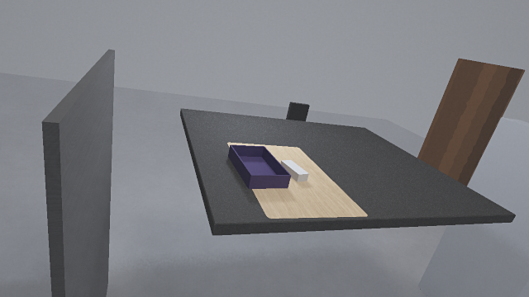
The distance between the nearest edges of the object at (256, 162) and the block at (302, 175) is 29 mm.
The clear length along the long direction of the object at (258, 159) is 178 mm.
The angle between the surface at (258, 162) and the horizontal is 0°.
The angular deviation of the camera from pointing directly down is 69°.
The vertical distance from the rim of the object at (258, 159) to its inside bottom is 34 mm.
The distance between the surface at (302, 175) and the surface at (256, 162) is 144 mm.
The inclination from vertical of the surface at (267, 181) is 0°.
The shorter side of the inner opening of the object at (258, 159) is 102 mm.
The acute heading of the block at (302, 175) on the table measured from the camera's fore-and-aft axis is 36°.
